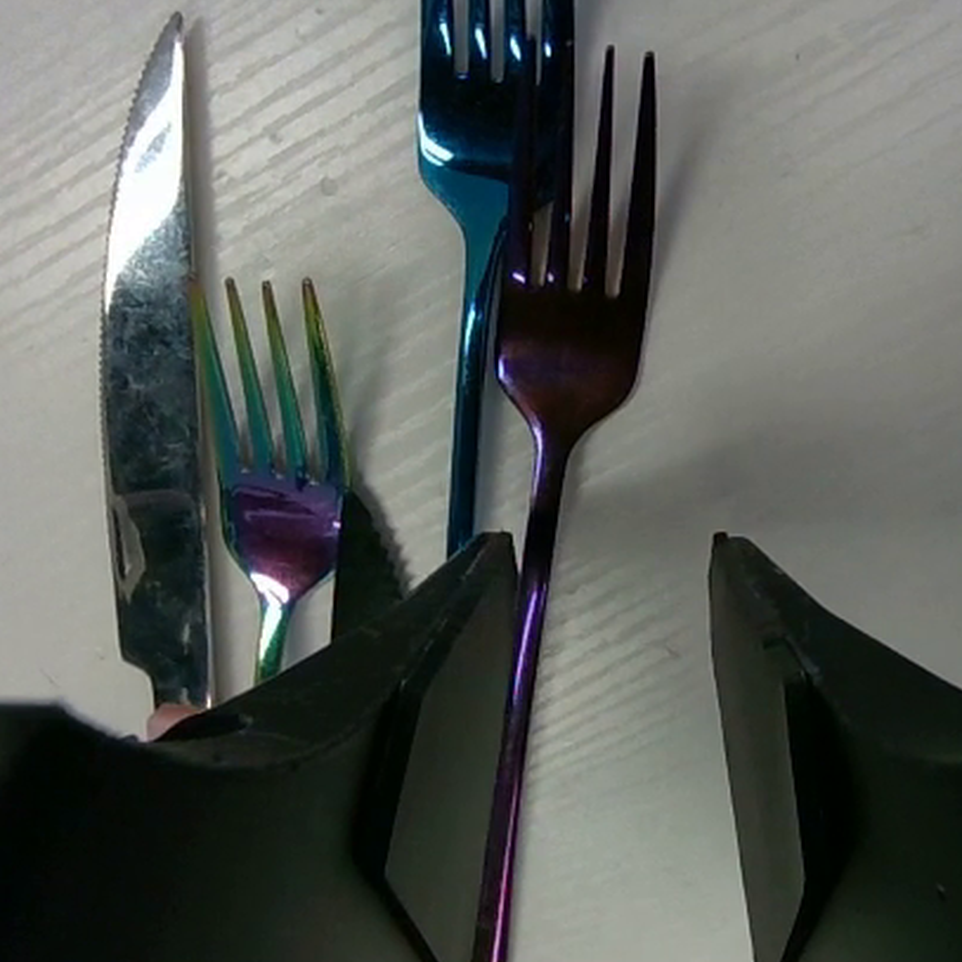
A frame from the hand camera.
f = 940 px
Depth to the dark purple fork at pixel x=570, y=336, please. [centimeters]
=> 14.9 centimeters
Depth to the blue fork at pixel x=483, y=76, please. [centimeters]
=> 13.9 centimeters
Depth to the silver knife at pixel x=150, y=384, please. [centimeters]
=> 15.8 centimeters
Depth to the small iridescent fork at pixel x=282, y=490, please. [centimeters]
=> 16.1 centimeters
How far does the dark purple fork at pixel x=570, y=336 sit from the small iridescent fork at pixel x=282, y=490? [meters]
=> 0.058 meters
